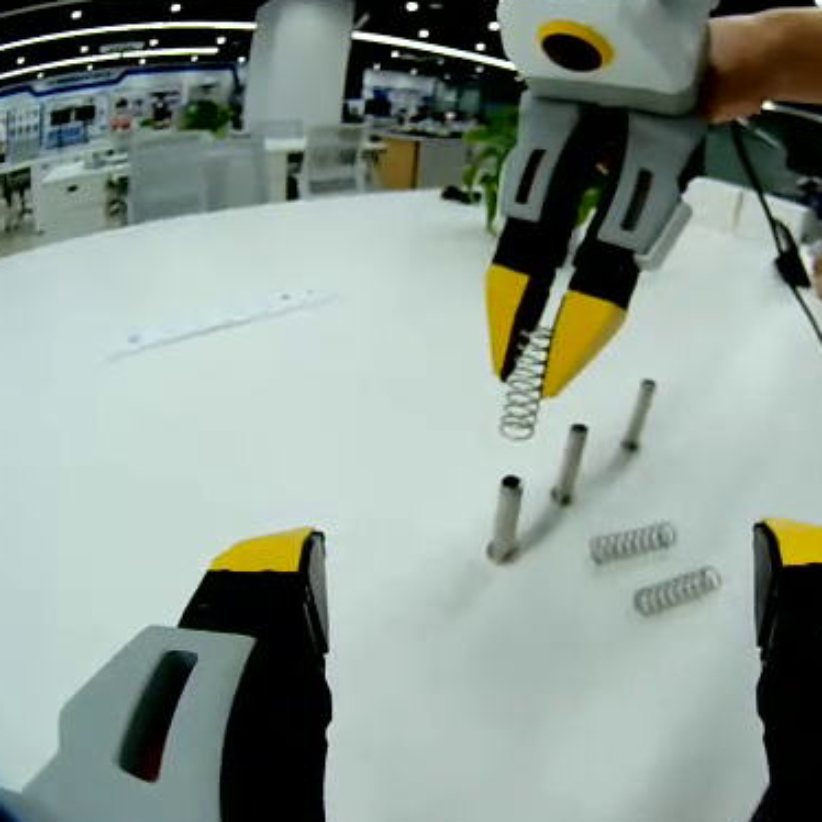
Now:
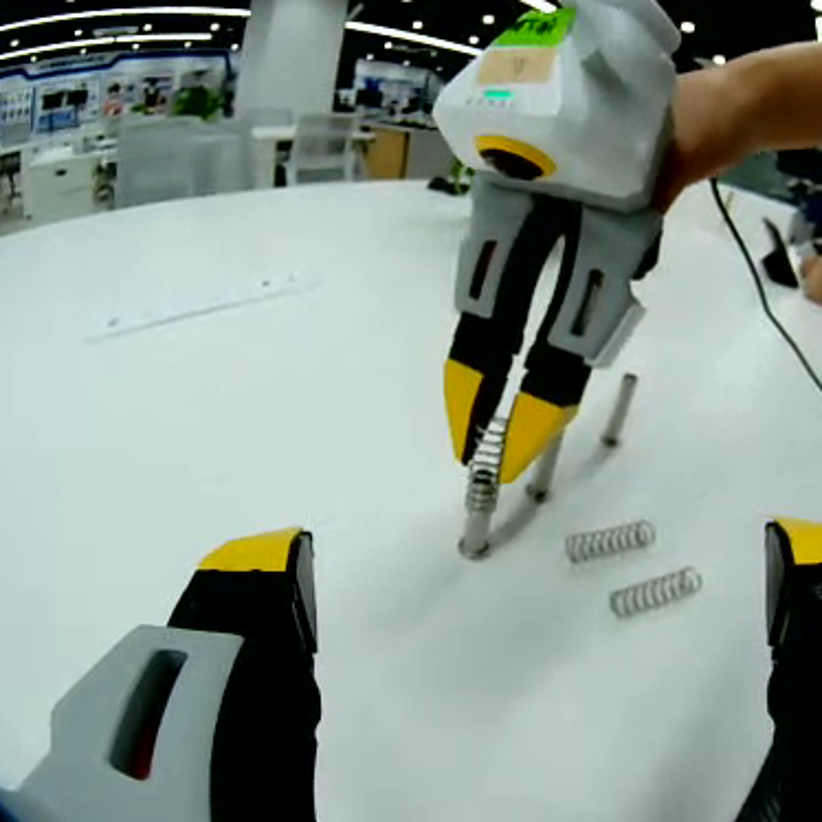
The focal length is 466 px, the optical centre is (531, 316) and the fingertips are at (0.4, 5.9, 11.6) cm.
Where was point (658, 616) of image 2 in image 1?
[680, 613]
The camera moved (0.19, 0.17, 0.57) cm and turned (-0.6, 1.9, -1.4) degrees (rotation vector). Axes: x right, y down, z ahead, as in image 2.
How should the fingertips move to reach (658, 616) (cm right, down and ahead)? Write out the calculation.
Same point in image 1: (680, 613)
Lens distortion: too large to triangulate
Estimated depth: about 20.6 cm
Right of the camera: about 6.8 cm
Down from the camera: about 16.1 cm
Offset = (right, down, depth) - fingertips = (6.8, 16.1, 20.6) - (0.4, 5.9, 11.6) = (6.4, 10.2, 9.0) cm
Between the fingers? no
